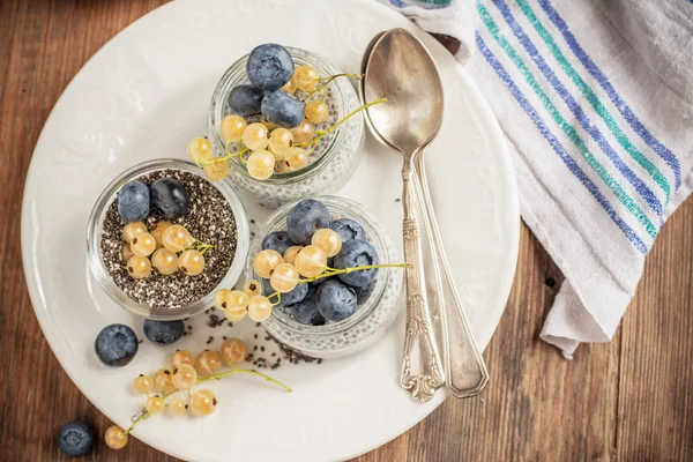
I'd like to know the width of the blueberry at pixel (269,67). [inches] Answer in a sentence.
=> The blueberry at pixel (269,67) is approximately 0.8 inches in width.
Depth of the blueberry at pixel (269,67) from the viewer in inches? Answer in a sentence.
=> The distance between the lens and the blueberry at pixel (269,67) is 15.6 inches.
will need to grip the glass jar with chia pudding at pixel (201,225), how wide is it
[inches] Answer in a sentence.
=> The glass jar with chia pudding at pixel (201,225) has a width of 2.7 inches.
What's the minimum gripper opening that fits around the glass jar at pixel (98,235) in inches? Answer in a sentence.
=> A grasp on the glass jar at pixel (98,235) requires a jaw opening of about 2.7 inches.
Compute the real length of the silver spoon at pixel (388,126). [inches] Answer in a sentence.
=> In the real world, the longest dimension of the silver spoon at pixel (388,126) is about 6.4 inches.
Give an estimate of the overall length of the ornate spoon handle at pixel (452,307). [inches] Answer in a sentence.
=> The longest measurement of the ornate spoon handle at pixel (452,307) is around 4.2 inches.
